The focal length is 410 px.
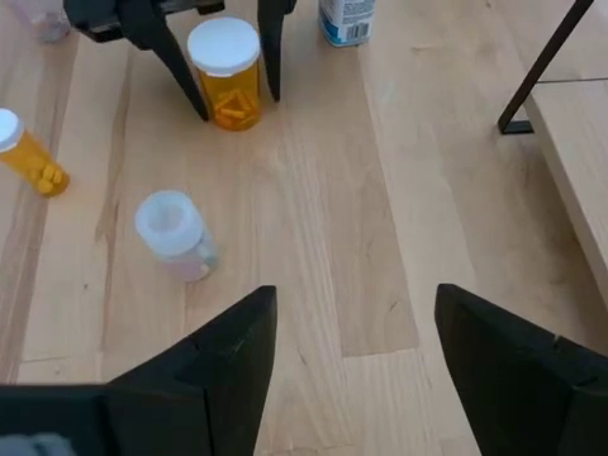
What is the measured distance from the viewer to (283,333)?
0.811 ft

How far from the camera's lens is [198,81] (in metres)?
0.333

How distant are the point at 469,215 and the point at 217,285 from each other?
0.580 feet

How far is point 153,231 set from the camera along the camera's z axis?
20.9 centimetres

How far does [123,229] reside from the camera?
0.905 ft

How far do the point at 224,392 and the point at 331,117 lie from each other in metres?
0.278

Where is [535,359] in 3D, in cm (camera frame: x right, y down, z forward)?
(3.7, 2.1, 6.4)

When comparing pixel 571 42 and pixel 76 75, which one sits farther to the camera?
pixel 571 42

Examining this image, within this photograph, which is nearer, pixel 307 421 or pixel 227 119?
pixel 307 421

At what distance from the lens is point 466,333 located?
87mm

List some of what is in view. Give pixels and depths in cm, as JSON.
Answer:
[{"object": "orange bottle", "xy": [226, 72], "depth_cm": 26.0}]

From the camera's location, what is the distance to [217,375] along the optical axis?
6.2cm

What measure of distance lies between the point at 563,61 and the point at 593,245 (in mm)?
203

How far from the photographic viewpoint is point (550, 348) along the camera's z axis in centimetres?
6.7

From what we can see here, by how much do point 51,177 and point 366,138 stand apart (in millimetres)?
221

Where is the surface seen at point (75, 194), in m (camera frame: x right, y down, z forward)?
(-0.158, -0.023, 0.287)

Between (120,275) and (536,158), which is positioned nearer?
(120,275)

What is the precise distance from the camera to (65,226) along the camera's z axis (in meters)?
0.276
